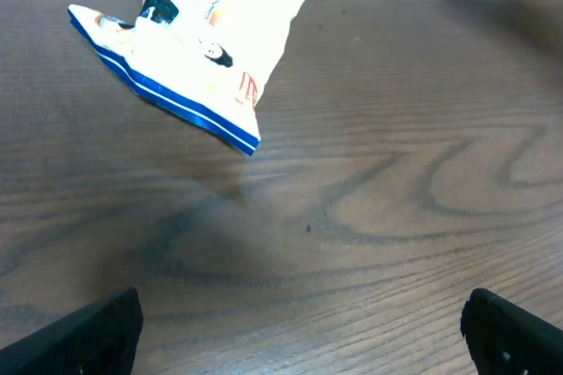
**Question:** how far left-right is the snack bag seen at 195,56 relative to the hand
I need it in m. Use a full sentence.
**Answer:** In the left-right direction, the snack bag seen at 195,56 is displaced from the claw by 0.06 m to the left.

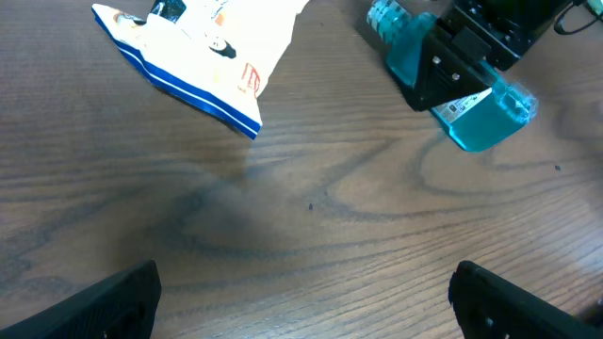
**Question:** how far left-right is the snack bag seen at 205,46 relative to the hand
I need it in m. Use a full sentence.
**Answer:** In the left-right direction, the snack bag is displaced from the claw by 0.06 m to the left.

